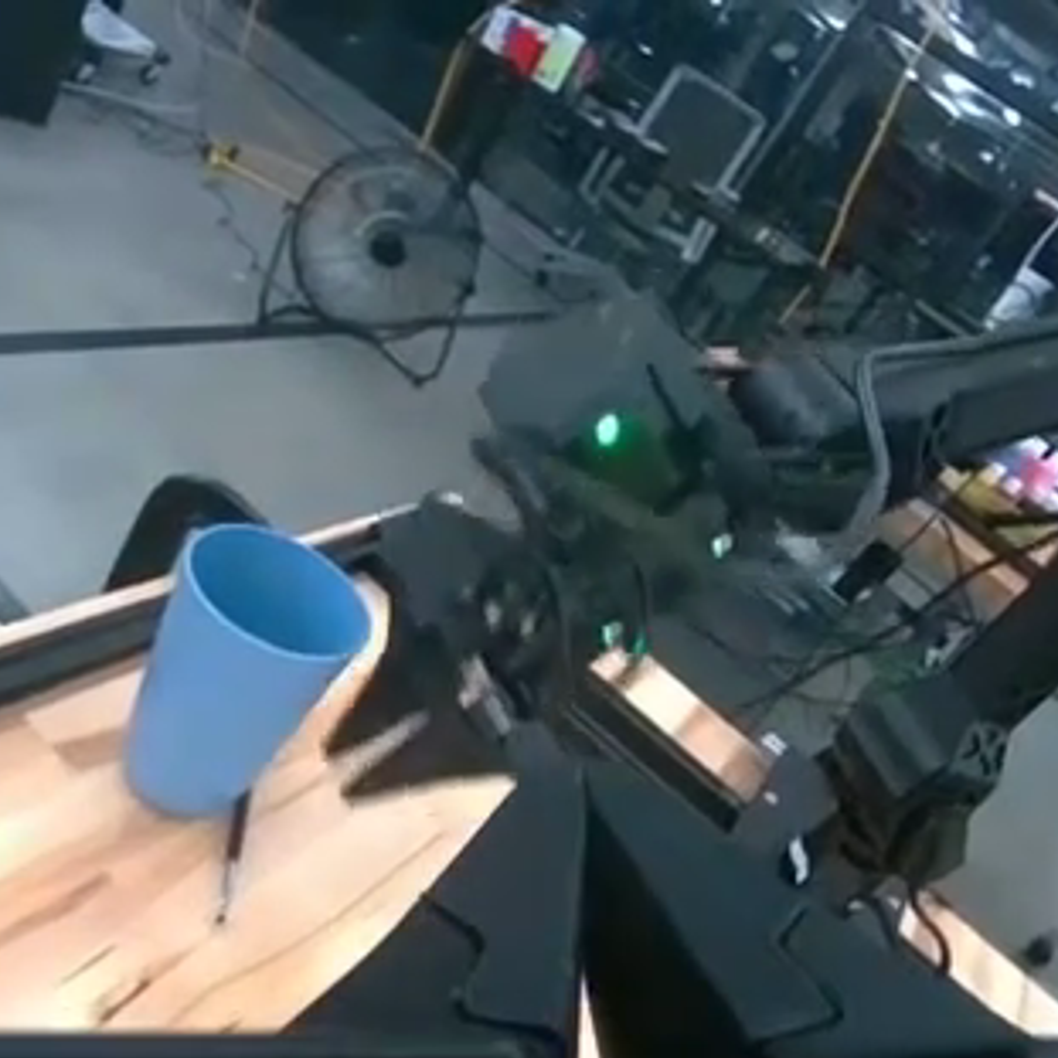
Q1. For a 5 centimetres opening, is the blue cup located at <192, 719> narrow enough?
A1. No.

